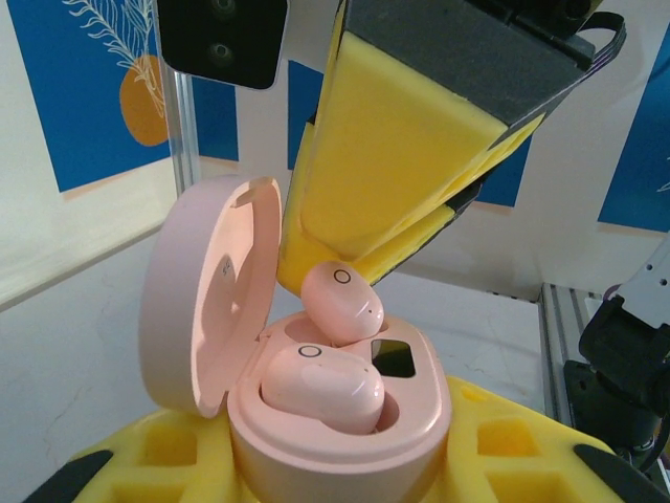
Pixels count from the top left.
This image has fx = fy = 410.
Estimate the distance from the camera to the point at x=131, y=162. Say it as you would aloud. seven hundred fifty-five millimetres
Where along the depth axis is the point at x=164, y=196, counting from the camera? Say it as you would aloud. eight hundred fifty-nine millimetres
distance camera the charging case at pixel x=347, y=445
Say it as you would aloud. fifty-nine millimetres
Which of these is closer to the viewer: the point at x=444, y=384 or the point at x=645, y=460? the point at x=444, y=384
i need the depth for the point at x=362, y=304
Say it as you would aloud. ninety-one millimetres
